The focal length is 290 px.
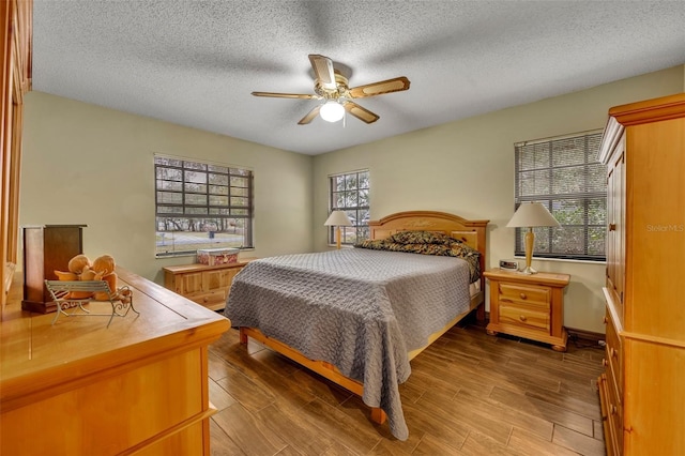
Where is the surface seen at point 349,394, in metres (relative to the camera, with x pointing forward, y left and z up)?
(1.99, -0.05, -1.15)

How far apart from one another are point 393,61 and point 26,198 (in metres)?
3.55

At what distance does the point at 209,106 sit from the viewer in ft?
10.2

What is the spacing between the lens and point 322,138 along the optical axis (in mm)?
4320

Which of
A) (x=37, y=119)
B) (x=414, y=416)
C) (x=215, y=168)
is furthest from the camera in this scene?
(x=215, y=168)

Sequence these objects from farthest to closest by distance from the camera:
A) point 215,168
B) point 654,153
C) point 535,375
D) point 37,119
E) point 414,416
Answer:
point 215,168 → point 37,119 → point 535,375 → point 414,416 → point 654,153

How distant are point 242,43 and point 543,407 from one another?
318 cm

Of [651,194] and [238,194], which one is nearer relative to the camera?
[651,194]

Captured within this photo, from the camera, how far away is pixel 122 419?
585 mm

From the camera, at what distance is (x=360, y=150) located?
4.68m

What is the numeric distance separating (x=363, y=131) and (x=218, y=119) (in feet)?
6.14

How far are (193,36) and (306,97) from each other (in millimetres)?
870

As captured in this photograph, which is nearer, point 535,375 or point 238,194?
point 535,375

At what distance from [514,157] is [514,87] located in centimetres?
80

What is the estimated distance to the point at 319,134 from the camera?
4113mm

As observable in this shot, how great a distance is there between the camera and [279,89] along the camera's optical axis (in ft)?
8.87

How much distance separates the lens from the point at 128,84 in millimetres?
2607

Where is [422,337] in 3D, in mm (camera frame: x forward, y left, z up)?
(2057, -572, -787)

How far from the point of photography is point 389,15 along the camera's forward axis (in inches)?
70.3

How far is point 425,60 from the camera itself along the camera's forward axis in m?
2.27

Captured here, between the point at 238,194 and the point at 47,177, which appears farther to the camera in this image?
the point at 238,194

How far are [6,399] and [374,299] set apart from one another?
5.06 feet

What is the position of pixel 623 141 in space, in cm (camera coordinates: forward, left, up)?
(117, -115, 35)
